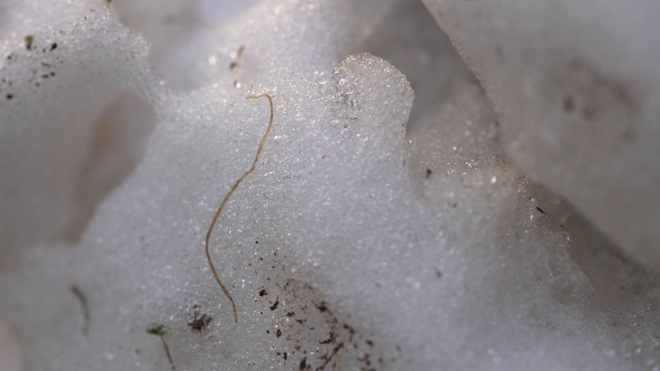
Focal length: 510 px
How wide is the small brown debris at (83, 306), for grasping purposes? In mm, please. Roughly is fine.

approximately 2 millimeters

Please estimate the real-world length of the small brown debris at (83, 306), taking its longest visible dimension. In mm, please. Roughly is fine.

approximately 11 millimeters

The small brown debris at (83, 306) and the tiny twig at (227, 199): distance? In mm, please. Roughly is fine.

approximately 45 millimeters

